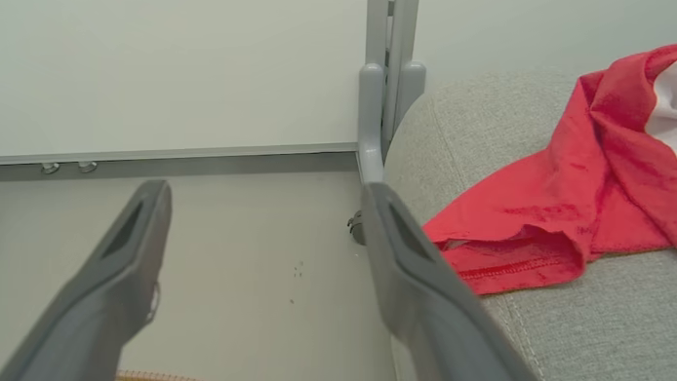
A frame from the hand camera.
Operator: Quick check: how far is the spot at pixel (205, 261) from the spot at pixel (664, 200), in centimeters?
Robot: 65.3 centimeters
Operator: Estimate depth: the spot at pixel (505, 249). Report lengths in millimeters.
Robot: 339 millimeters
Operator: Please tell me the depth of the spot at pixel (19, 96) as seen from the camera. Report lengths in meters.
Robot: 0.825 meters
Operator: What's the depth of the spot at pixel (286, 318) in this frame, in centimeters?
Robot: 72.3 centimeters
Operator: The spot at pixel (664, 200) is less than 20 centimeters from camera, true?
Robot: no
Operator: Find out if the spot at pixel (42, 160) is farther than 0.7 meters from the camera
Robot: yes
